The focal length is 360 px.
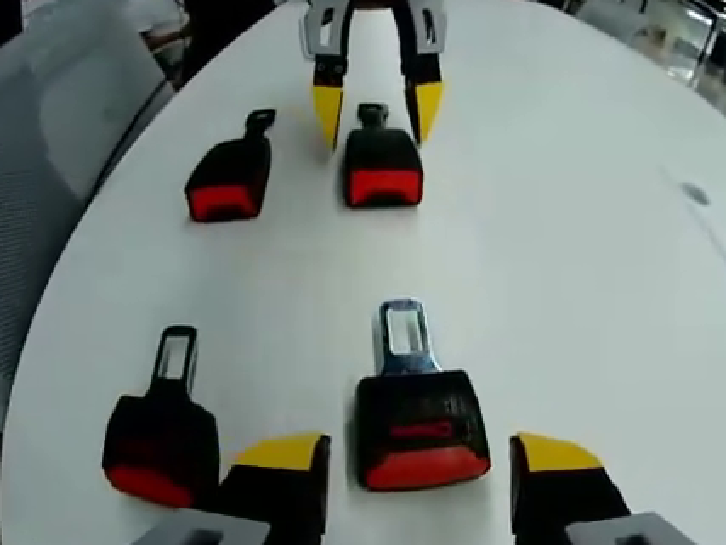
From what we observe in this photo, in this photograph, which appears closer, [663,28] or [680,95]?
[680,95]

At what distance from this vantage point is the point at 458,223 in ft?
0.752

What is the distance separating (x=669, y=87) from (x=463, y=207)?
0.819 metres

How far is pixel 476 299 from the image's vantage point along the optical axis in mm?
192

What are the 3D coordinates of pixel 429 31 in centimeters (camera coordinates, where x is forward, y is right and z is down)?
(21.2, 4.2, -17.1)

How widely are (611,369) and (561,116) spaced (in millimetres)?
314

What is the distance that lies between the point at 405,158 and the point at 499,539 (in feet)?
0.720

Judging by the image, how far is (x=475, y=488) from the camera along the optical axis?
131 mm

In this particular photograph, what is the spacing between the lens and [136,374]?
16.5 centimetres

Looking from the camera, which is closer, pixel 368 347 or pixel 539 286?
pixel 368 347

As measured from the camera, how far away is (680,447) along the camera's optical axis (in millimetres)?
124

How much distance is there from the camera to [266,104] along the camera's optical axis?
0.346 metres

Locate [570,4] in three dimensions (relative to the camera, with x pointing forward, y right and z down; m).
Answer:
(3.703, 3.032, -4.163)

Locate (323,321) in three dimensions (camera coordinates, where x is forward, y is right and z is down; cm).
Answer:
(18.6, -2.0, 2.6)

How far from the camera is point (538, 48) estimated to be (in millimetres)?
543

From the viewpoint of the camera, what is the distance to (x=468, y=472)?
0.118 metres

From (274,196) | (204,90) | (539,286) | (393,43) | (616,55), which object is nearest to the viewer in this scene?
(539,286)

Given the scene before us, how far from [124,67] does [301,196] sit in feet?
1.111

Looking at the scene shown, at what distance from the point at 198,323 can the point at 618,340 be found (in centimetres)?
24.0

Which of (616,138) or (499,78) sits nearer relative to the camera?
(616,138)

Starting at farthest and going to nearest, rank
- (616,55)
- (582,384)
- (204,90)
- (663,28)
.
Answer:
(663,28), (616,55), (204,90), (582,384)

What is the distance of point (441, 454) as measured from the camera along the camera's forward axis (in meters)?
0.118

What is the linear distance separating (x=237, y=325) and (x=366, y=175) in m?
0.117
